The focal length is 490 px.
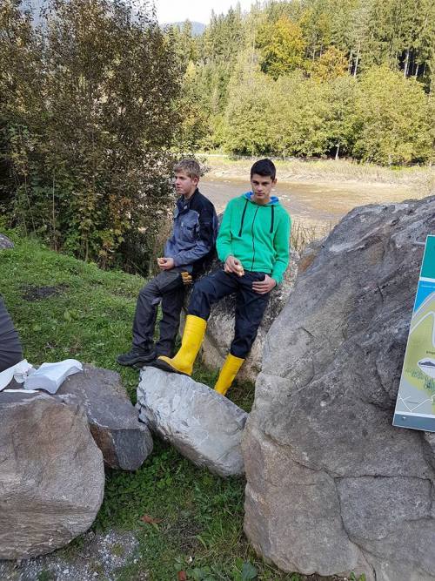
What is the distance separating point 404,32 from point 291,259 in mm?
69851

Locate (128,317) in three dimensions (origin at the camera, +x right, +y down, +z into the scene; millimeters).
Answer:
(-1014, 307, 5582)

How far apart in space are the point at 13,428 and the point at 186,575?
3.96 feet

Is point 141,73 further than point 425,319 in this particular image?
Yes

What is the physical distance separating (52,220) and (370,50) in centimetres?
6537

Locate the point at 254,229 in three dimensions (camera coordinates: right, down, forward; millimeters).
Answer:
(295, -485, 3912)

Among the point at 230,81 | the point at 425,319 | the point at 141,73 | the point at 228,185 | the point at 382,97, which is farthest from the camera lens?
the point at 230,81

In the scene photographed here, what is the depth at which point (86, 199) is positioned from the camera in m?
8.67

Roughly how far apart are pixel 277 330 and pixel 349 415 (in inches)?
25.7

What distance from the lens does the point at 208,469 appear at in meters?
3.25

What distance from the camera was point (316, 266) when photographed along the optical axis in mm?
3041

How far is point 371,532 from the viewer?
2.40 metres

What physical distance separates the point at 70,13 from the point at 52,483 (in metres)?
8.54

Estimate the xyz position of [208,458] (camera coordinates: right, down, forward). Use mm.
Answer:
(-59, 1086, 3176)

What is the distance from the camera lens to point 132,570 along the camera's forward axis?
2.66 metres

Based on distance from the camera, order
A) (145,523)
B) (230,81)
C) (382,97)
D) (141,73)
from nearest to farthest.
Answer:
(145,523)
(141,73)
(382,97)
(230,81)

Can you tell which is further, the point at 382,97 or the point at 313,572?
the point at 382,97

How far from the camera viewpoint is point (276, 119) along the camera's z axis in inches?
1848

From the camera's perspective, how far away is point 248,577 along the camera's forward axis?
8.40 feet

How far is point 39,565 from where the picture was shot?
8.77 ft

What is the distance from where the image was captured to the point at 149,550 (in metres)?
2.77

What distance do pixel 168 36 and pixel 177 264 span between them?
6.73m
